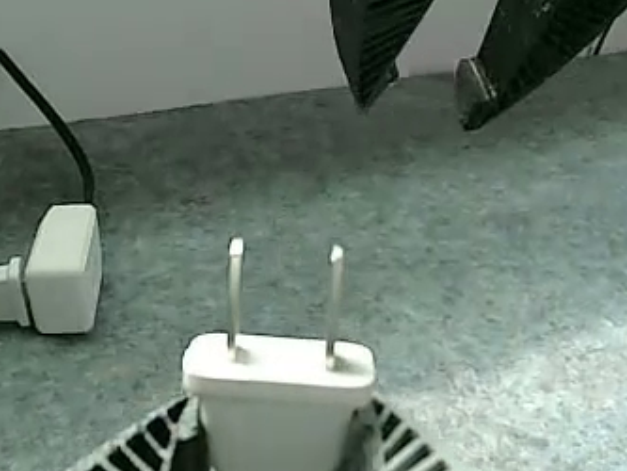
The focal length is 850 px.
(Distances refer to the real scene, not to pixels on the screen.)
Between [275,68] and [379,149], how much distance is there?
0.08 m

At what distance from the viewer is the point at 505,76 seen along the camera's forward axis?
21.6cm

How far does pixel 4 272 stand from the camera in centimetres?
29.6

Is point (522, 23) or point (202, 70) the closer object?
point (522, 23)

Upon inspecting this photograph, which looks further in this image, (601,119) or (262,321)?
(601,119)

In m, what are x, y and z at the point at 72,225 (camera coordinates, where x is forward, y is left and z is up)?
(0.316, 0.090, 0.004)

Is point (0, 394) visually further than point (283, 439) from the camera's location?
Yes

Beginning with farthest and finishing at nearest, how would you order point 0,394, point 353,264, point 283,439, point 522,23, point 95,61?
point 95,61 > point 353,264 > point 0,394 > point 522,23 > point 283,439

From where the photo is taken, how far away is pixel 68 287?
29.3cm

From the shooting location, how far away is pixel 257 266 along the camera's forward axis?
14.29 inches

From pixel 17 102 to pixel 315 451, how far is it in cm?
36.1

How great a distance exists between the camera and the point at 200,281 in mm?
348

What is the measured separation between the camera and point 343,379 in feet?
0.36

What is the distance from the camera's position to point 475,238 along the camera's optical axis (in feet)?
1.35

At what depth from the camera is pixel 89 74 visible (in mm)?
445

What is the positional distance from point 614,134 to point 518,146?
0.08 m

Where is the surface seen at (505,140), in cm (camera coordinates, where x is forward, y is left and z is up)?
(51.3, -11.3, 5.6)

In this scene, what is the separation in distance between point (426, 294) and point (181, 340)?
4.33 inches

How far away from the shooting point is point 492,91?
0.722 ft

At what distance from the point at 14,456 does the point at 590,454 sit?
0.631ft

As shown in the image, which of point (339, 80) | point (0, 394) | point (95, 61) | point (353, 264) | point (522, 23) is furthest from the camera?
point (339, 80)

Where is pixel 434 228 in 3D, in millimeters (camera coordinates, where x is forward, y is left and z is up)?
(412, -58, 3)

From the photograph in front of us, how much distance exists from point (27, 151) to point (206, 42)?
11.9cm
